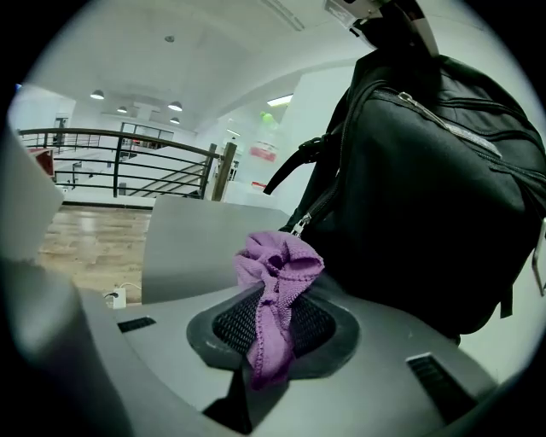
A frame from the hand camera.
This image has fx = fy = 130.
Question: I'd like to know which is nearer the camera: the surface at (x=160, y=250) or the surface at (x=257, y=183).
Answer: the surface at (x=160, y=250)

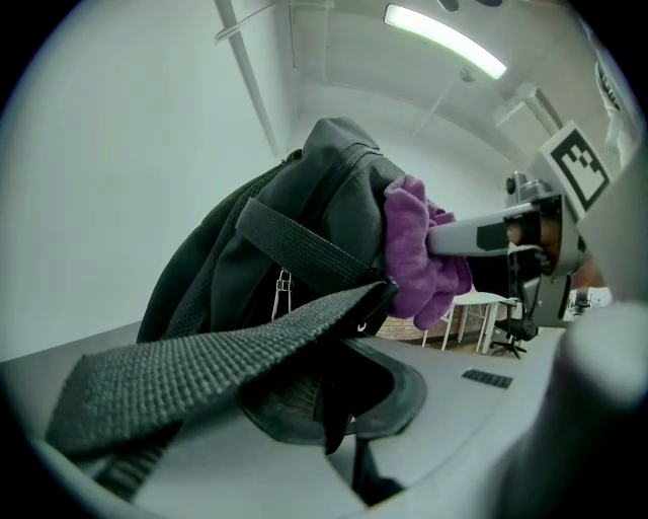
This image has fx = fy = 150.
Question: I'd like to know which is nearer the camera: the surface at (x=397, y=246) or the surface at (x=346, y=125).
Answer: the surface at (x=397, y=246)

